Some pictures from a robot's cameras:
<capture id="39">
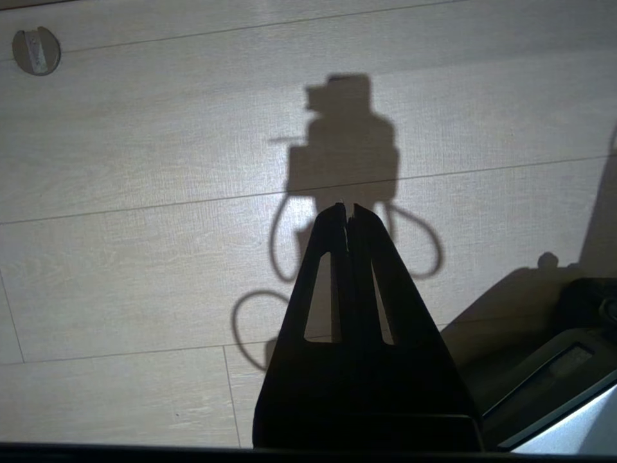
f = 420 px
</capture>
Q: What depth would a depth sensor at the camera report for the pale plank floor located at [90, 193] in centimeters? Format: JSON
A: {"estimate_cm": 54.0}
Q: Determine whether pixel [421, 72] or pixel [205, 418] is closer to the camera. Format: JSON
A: {"estimate": "pixel [421, 72]"}
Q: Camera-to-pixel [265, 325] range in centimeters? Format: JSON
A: {"estimate_cm": 56.3}
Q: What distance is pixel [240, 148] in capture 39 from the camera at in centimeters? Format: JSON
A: {"estimate_cm": 52.2}
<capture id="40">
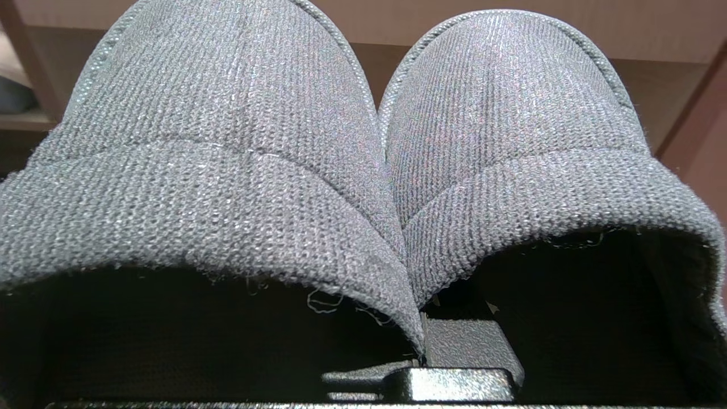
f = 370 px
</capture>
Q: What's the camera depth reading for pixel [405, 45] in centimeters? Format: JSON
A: {"estimate_cm": 58.4}
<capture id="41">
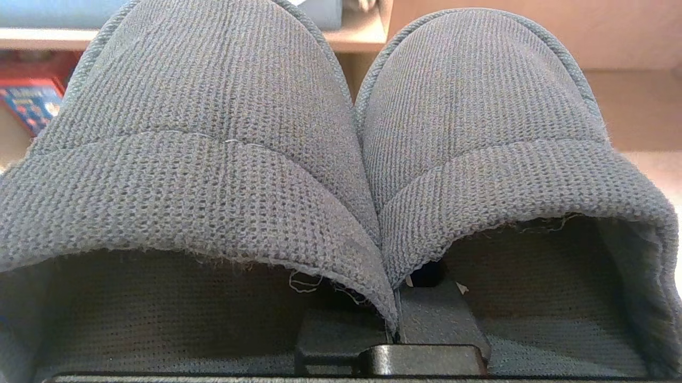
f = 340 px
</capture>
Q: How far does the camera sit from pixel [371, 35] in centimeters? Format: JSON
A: {"estimate_cm": 52.7}
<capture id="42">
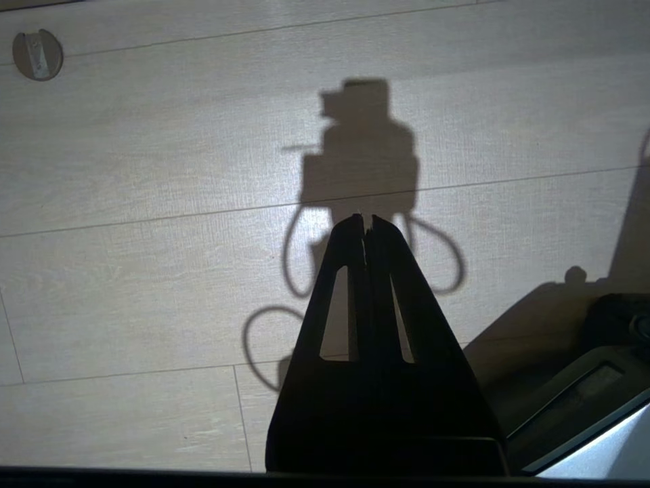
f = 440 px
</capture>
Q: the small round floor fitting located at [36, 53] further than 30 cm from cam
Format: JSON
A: {"estimate": true}
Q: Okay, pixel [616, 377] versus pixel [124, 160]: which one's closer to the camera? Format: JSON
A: {"estimate": "pixel [616, 377]"}
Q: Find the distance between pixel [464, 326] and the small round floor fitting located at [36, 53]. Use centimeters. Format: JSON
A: {"estimate_cm": 59.8}
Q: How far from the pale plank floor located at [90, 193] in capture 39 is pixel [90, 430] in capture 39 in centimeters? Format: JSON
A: {"estimate_cm": 35.5}
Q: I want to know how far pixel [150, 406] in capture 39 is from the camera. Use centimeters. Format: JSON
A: {"estimate_cm": 60.0}
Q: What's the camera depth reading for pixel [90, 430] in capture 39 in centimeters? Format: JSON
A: {"estimate_cm": 61.6}
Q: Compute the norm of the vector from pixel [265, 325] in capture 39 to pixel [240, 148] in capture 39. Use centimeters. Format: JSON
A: {"estimate_cm": 23.3}
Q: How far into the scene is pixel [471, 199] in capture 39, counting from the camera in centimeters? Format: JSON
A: {"estimate_cm": 52.2}
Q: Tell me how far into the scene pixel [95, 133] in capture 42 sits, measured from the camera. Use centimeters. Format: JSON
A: {"estimate_cm": 52.3}
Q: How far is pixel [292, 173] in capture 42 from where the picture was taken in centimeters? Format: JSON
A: {"estimate_cm": 52.4}
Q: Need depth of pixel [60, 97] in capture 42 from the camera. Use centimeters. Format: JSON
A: {"estimate_cm": 51.7}
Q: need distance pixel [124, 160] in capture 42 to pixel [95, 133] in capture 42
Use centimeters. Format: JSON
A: {"estimate_cm": 4.5}
